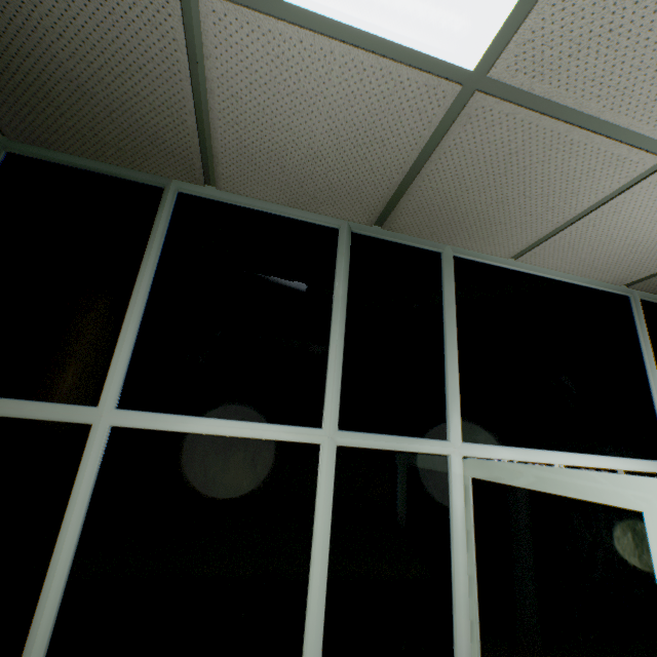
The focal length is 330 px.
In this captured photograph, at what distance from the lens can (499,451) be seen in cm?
182

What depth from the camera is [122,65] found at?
1256mm

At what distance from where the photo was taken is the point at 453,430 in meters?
1.79

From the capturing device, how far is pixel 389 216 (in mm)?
1949

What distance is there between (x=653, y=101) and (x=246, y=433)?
6.86ft

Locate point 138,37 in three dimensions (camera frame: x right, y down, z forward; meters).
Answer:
(-0.67, -1.03, 1.16)

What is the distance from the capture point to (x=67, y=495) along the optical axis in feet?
4.31

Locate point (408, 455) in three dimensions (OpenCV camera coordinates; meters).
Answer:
(0.42, 0.66, 1.71)

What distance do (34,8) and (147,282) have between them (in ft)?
3.27

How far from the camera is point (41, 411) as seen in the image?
135cm

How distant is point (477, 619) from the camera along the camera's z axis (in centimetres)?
154

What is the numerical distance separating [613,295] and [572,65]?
1990 mm

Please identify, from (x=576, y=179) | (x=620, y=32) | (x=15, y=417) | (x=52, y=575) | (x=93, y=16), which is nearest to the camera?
(x=620, y=32)

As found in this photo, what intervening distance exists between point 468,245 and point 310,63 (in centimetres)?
145

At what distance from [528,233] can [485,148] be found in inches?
30.4

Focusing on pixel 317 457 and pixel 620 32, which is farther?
pixel 317 457

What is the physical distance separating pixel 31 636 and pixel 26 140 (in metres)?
2.13

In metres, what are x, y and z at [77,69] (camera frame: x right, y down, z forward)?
(-0.98, -1.01, 1.29)

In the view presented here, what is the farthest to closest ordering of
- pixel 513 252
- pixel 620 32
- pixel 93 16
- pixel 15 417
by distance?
pixel 513 252
pixel 15 417
pixel 93 16
pixel 620 32

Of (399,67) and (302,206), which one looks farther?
(302,206)

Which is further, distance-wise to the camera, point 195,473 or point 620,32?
point 195,473

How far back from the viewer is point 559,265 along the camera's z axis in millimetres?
2287

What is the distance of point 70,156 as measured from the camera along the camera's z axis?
5.57 feet
